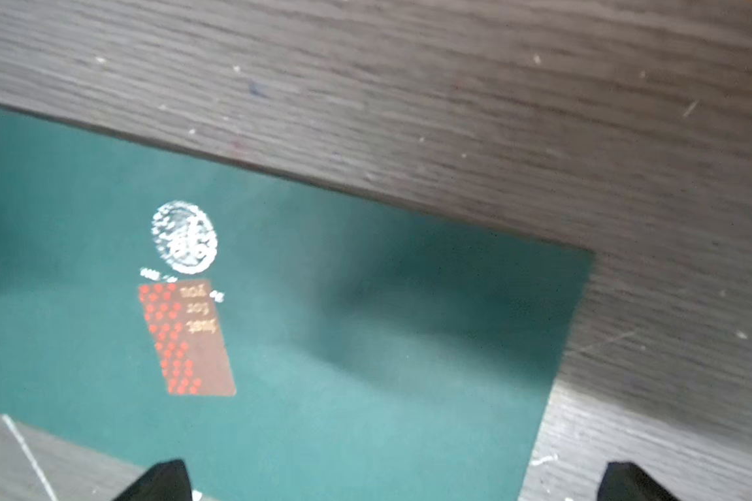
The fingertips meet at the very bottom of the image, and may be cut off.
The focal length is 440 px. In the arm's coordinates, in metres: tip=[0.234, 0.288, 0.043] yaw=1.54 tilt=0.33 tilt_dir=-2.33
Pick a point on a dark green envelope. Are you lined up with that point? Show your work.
Dark green envelope: at (396, 318)
Where the gripper would land: (437, 396)
Offset right in the picture ≈ -0.012 m
Offset up in the picture ≈ 0.021 m
Picture right, in the arm's axes = (cos(yaw), sin(yaw)) = (cos(1.54), sin(1.54)) = (0.031, 1.000)
Picture up, in the arm's axes = (-sin(yaw), cos(yaw)) = (-1.000, 0.031)
Move = offset right * picture right + offset up * picture up = -0.012 * (0.031, 1.000) + 0.021 * (-1.000, 0.031) = (-0.021, -0.011) m
Goal = tip + move = (0.234, 0.288) + (-0.021, -0.011) = (0.213, 0.277) m
Distance to move = sqrt((-0.021)^2 + (-0.011)^2) = 0.024 m
Lined up (within 0.02 m)? 0.024 >= 0.02, so no
